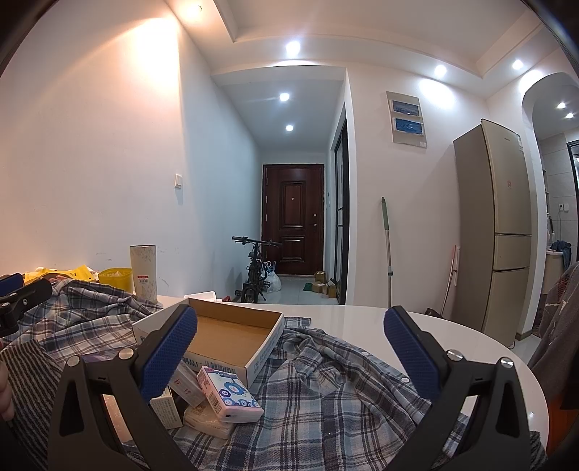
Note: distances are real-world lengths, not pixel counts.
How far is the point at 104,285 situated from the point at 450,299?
7.082ft

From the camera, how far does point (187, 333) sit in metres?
0.092

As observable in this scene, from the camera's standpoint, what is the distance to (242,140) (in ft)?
9.276

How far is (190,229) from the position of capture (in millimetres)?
1639

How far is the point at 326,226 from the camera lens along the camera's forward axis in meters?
4.048

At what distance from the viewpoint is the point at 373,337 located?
16.07 inches

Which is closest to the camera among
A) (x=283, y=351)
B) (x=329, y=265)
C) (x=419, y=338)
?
(x=419, y=338)

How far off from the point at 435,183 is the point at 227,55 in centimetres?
209.1

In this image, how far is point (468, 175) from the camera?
4.225 feet

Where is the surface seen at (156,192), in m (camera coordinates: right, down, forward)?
(-0.806, -0.301, 1.169)

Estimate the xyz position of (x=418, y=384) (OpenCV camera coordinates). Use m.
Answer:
(0.051, 0.056, 0.063)

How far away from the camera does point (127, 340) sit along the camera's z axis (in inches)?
12.49

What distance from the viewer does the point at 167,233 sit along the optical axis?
1.315 meters

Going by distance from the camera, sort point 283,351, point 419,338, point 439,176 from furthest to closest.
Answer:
point 439,176 → point 283,351 → point 419,338

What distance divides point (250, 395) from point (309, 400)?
0.256ft

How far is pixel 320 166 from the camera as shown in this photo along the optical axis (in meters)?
4.195

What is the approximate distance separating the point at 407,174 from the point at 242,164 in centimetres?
222.7

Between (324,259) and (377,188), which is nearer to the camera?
(377,188)

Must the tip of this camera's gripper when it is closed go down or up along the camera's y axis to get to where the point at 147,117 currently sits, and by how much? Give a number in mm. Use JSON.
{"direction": "up", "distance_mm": 751}

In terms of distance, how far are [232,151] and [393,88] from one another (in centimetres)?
193.0

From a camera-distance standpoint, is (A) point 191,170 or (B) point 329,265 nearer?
(A) point 191,170

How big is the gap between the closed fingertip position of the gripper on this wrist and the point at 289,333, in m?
0.304

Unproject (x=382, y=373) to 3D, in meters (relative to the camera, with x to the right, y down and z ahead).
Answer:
(0.122, 0.170, 0.234)

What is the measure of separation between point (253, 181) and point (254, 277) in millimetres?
1742

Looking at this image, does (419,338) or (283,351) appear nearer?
(419,338)

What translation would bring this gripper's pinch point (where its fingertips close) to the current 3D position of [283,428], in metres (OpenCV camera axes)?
(-0.007, 0.162, 0.046)

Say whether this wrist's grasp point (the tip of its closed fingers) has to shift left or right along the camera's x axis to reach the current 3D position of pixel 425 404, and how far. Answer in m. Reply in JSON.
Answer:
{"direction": "right", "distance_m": 0.156}
